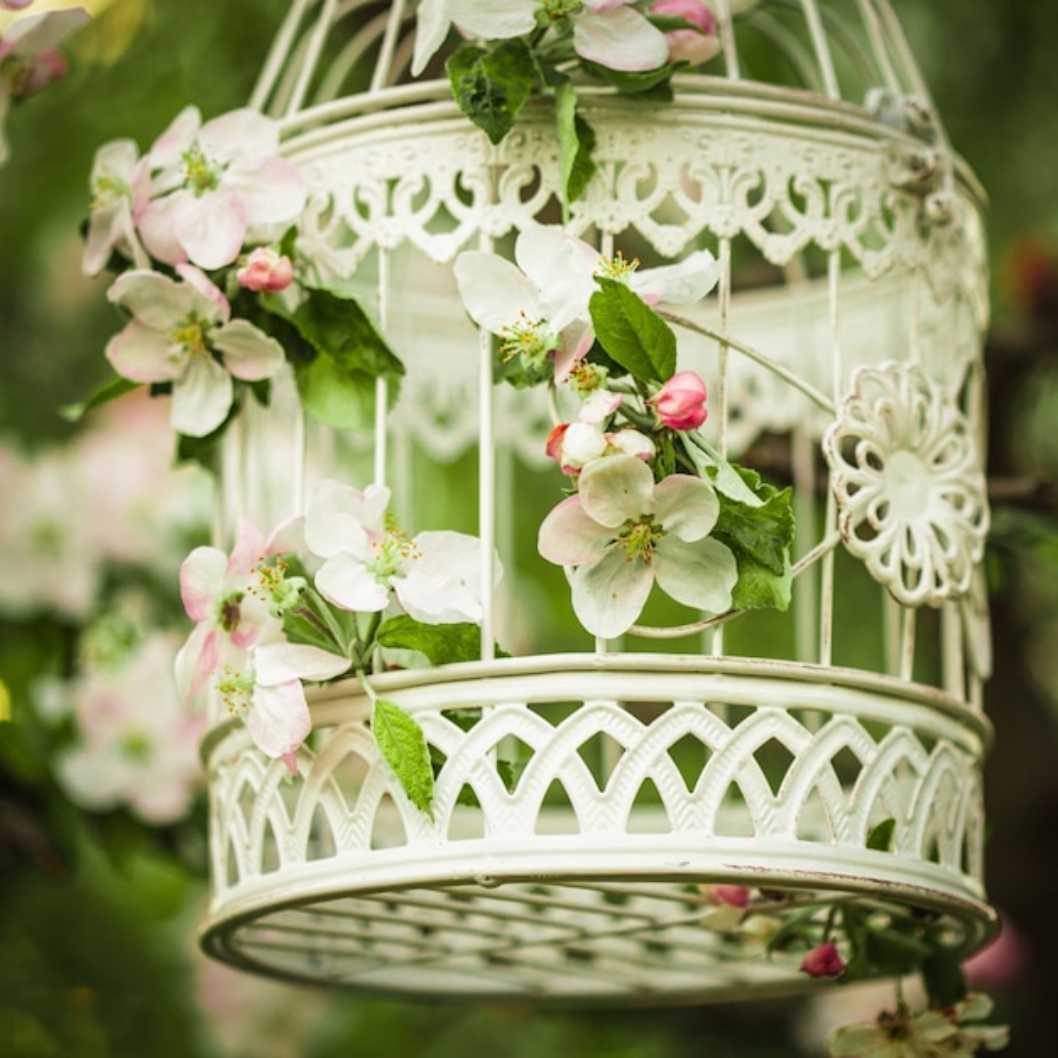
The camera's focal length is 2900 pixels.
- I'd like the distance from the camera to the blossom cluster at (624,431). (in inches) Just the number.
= 23.5
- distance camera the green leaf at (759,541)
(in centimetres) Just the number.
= 60.4
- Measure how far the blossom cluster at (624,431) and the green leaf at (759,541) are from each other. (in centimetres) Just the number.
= 3.7
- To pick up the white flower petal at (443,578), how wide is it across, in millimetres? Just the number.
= 20
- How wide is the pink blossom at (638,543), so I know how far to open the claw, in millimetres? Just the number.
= 40
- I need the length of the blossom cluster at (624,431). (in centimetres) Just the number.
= 8.8
